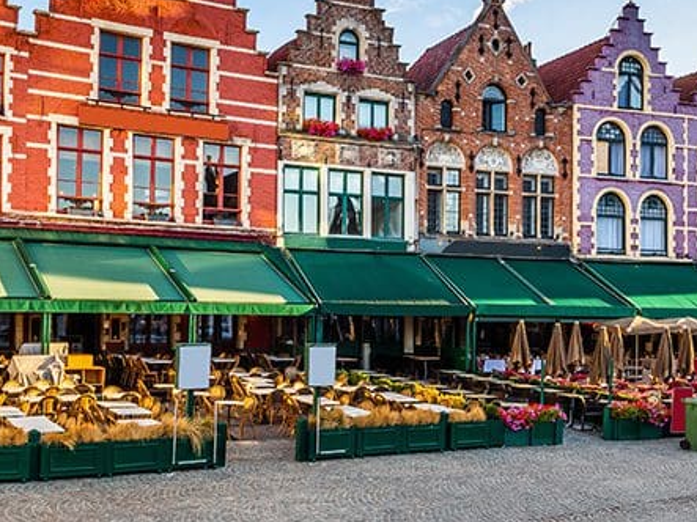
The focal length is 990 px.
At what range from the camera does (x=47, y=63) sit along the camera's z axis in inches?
982

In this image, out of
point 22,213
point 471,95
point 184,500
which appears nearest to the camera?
point 184,500

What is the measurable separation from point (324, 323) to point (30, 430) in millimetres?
13489

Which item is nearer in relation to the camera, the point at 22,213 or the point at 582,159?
the point at 22,213

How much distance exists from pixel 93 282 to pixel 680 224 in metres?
20.3

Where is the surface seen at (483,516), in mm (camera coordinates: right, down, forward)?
(1716, 3236, 12646)

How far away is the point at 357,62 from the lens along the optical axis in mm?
28449

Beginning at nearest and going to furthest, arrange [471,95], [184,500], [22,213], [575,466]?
[184,500] < [575,466] < [22,213] < [471,95]

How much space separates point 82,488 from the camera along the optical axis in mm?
13605

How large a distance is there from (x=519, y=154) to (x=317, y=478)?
18.5 meters

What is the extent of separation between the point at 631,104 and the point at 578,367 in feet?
36.2

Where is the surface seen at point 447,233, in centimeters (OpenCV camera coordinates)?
(300, -85, 2989)

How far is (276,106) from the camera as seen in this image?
27.7 meters

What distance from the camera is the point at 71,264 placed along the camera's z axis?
2313 centimetres

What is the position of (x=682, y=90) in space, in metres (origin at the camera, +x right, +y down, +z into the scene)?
(12.32, -6.32, 36.26)

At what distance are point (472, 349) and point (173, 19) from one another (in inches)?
470

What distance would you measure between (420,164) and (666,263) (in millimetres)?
9517

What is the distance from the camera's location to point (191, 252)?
2570 cm

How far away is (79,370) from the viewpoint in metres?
22.7

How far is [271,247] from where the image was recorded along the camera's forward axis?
2722 cm

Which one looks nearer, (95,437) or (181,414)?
(95,437)

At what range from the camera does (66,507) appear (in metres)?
12.5

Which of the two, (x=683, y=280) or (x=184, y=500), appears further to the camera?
(x=683, y=280)
